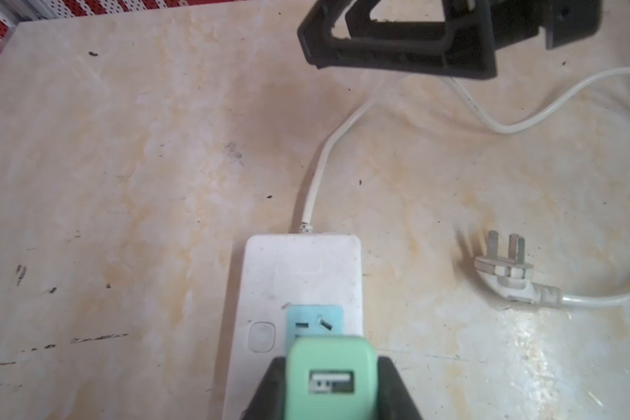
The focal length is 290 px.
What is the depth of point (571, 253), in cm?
20.5
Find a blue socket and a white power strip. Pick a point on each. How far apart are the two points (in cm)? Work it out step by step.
Blue socket: pixel (315, 318), depth ~ 17.3 cm
White power strip: pixel (300, 276), depth ~ 18.4 cm
Offset in the image plane ~ 2.3 cm
Depth offset = 18.4 - 17.3 = 1.1 cm
Distance = sqrt(offset in the image plane**2 + depth offset**2) = sqrt(2.3**2 + 1.1**2) = 2.5 cm
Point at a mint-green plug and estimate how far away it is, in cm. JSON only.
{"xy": [332, 401], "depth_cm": 7.4}
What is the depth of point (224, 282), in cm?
21.7
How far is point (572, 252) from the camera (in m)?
0.20
